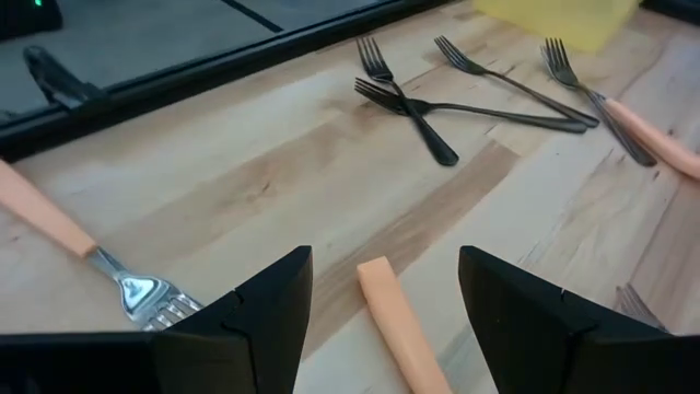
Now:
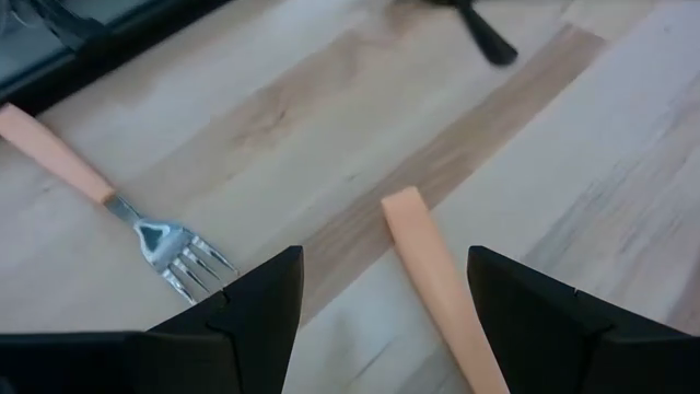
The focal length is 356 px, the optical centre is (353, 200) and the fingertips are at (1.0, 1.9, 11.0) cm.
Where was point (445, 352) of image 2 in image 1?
out of view
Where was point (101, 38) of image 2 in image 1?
[99, 101]
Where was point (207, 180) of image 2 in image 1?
[191, 240]
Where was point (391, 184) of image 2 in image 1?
[362, 253]
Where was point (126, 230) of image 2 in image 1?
[103, 282]
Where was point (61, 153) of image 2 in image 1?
[39, 203]
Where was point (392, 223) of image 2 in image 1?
[365, 285]
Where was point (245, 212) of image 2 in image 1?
[230, 273]
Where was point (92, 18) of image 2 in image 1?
[90, 83]
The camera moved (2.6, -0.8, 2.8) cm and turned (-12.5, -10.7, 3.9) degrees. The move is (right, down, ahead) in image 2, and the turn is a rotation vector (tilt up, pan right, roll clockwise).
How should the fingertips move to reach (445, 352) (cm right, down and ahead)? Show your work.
In image 1: out of view, so can't triangulate
Estimated depth ≈ 14.0 cm
Right of the camera = (x - centre x) × depth / focal length = (445 - 353) × 14.0 / 356 = 3.6 cm
Down from the camera = (y - centre y) × depth / focal length = (352 - 200) × 14.0 / 356 = 6.0 cm
Offset = (right, down, depth) - fingertips = (3.6, 6.0, 14.0) - (1.0, 1.9, 11.0) = (2.6, 4.1, 3.0) cm
Between the fingers? no
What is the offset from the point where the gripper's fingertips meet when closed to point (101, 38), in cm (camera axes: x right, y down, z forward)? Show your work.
In image 1: (99, 101)
Lens distortion: small
With the camera's turn undone = (99, 101) rotated by (12.5, 10.7, -3.9) degrees = (165, 43)
Shift in x = 165 - 101 = 64 px
Pixels from centre = 165 - 353 = -188 px
Depth = (focal length × move right - pixels from centre × move ahead) / shift = (356 × 2.6 - (-188) × 2.8) / 64 = (925.6 - (-526.4)) / 64 = 1452 / 64 = 22.7 cm
Right of the camera ≈ -16.4 cm
Down from the camera ≈ -10.5 cm
Offset = (right, down, depth) - fingertips = (-16.4, -10.5, 22.7) - (1.0, 1.9, 11.0) = (-17.4, -12.4, 11.7) cm
Between the fingers? no
